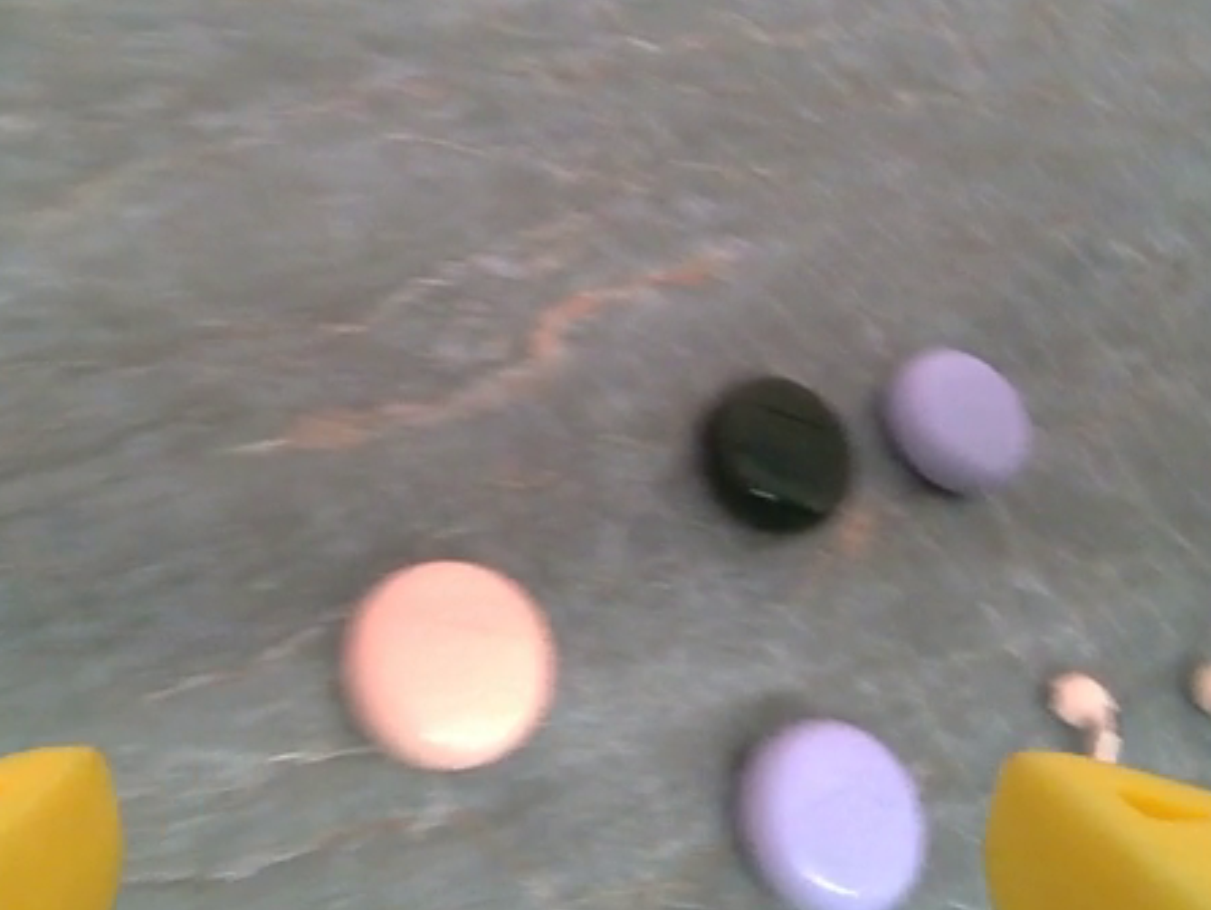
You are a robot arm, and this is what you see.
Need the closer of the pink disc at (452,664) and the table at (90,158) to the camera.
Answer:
The pink disc.
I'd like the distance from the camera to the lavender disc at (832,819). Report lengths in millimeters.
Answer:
~265 mm.
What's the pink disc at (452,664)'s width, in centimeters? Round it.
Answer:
~5 cm.
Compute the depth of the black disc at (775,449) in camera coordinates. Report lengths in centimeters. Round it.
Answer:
~31 cm.
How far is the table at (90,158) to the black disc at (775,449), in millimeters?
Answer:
~213 mm.
